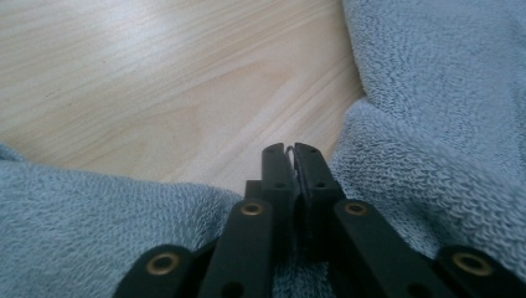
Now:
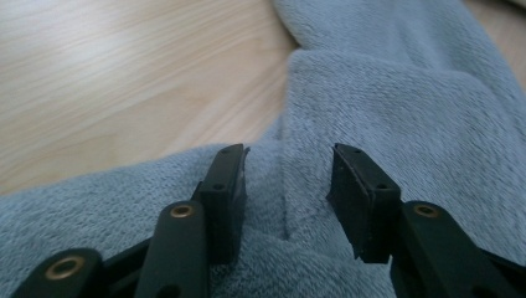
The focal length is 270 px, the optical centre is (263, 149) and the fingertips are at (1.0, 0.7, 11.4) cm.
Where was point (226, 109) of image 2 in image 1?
[306, 88]
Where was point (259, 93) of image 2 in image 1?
[337, 74]
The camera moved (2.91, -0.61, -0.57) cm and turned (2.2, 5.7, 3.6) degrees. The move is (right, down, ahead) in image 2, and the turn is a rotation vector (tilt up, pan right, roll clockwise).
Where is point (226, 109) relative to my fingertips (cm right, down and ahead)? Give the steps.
In image 1: (306, 88)
Lens distortion: small
With the camera's turn undone = (306, 88) rotated by (-2.2, -5.7, -3.6) degrees = (275, 98)
Parallax in x = 275 − 226 = 49 px
Pixels from centre = 275 − 263 = 12 px
Depth = (focal length × move right − pixels from centre × move ahead) ÷ parallax = (270 × 2.91 − 12 × (-0.57)) ÷ 49 = (785.7 − (-6.84)) ÷ 49 = 792.54 ÷ 49 = 16.2 cm
Right of the camera = (x − centre x) × depth ÷ focal length = (226 − 263) × 16.2 ÷ 270 = -2.2 cm
Down from the camera = (y − centre y) × depth ÷ focal length = (109 − 149) × 16.2 ÷ 270 = -2.4 cm
From the fingertips = (right, down, depth) − fingertips = (-2.2, -2.4, 16.2) − (1.0, 0.7, 11.4) = (-3.2, -3.1, 4.8) cm
Is that point where the fingertips would close? no
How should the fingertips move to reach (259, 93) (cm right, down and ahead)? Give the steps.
In image 1: (337, 74)
Lens distortion: small
With the camera's turn undone = (337, 74) rotated by (-2.2, -5.7, -3.6) degrees = (304, 83)
Parallax in x = 304 − 259 = 45 px
Pixels from centre = 304 − 263 = 41 px
Depth = (focal length × move right − pixels from centre × move ahead) ÷ parallax = (270 × 2.91 − 41 × (-0.57)) ÷ 45 = (785.7 − (-23.37)) ÷ 45 = 809.07 ÷ 45 = 18.0 cm
Right of the camera = (x − centre x) × depth ÷ focal length = (259 − 263) × 18.0 ÷ 270 = -0.3 cm
Down from the camera = (y − centre y) × depth ÷ focal length = (93 − 149) × 18.0 ÷ 270 = -3.7 cm
From the fingertips = (right, down, depth) − fingertips = (-0.3, -3.7, 18.0) − (1.0, 0.7, 11.4) = (-1.3, -4.4, 6.6) cm
Is that point where the fingertips would close? no
